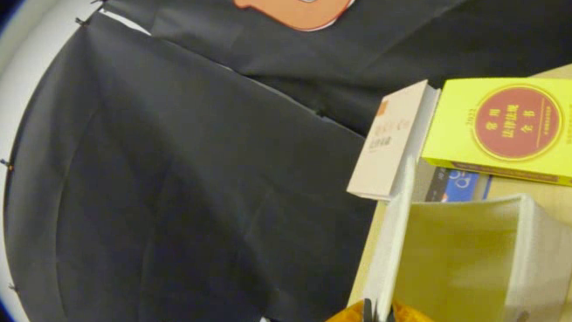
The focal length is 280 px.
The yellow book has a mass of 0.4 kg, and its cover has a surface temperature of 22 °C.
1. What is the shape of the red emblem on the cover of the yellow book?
Round, like a circle.
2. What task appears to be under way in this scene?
The gripper appears to be handling or arranging books.
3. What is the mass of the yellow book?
The mass of the yellow book is 0.4 kg.
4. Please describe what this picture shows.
The picture shows a bright yellow book with a red emblem, a pale book and a light-coloured holder on a wooden surface, beside a large expanse of black material.
5. The spot at (x=517, y=269) and the spot at (x=292, y=135): which of them is farther from the lens?
spot at (x=292, y=135)
6. Need depth of the spot at (x=341, y=254) from the camera. (in cm) Digits only.
98.7
7. Using depth, how far is the spot at (x=327, y=85) from the spot at (x=517, y=269) in cm? Digits only.
75.2
